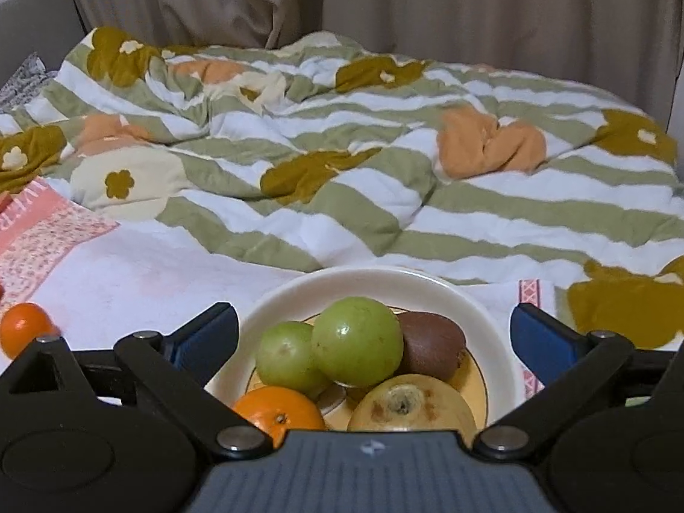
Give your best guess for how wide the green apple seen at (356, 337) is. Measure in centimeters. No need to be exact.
5 cm
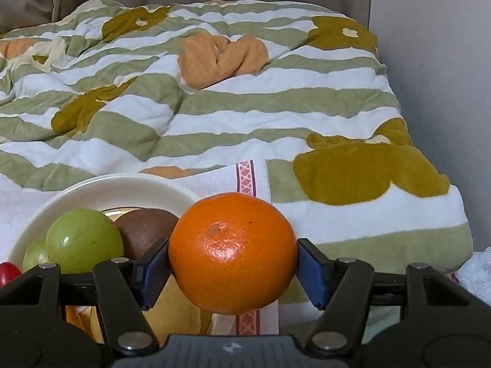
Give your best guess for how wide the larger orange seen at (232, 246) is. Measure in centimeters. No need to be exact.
5 cm
